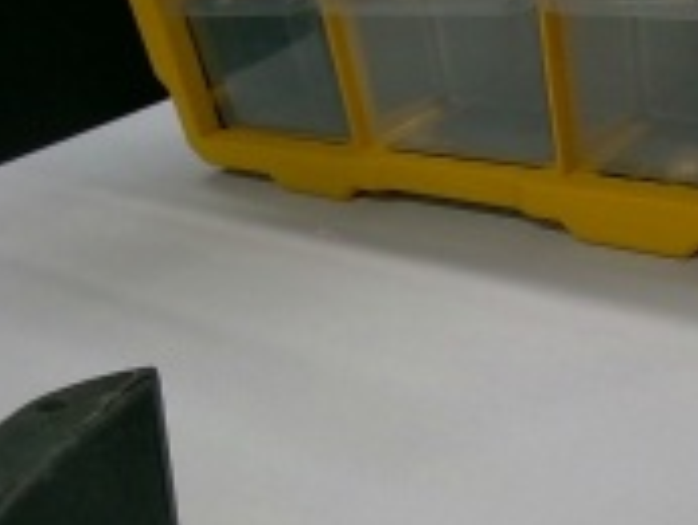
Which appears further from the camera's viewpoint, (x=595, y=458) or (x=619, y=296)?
(x=619, y=296)

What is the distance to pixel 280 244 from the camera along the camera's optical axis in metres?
0.426

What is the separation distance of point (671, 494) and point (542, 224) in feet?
0.602

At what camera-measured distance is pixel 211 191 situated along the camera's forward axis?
0.517 m

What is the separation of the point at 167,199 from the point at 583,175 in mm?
261

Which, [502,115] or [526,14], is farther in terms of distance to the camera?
[502,115]

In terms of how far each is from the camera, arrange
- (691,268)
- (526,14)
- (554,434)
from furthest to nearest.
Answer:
(526,14) → (691,268) → (554,434)

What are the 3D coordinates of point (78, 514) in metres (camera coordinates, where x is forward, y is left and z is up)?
(0.082, 0.023, -0.023)

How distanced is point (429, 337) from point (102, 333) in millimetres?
145

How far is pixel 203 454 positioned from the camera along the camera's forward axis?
28.7 cm

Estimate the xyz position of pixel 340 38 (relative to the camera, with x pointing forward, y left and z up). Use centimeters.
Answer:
(41.8, 0.1, 10.2)

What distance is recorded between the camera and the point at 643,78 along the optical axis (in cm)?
31.6

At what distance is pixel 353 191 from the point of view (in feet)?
1.478

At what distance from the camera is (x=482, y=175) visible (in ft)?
1.267

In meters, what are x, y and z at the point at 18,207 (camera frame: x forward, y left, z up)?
(0.572, 0.192, 0.030)

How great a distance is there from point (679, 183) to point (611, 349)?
8.3cm

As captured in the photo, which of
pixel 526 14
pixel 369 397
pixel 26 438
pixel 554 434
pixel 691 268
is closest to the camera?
pixel 26 438

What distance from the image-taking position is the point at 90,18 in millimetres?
1175

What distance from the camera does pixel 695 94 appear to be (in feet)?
0.993

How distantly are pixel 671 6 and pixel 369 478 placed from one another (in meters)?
0.182

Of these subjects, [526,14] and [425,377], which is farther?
[526,14]

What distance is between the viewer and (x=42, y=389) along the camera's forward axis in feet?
1.154

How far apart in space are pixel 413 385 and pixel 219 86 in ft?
0.902
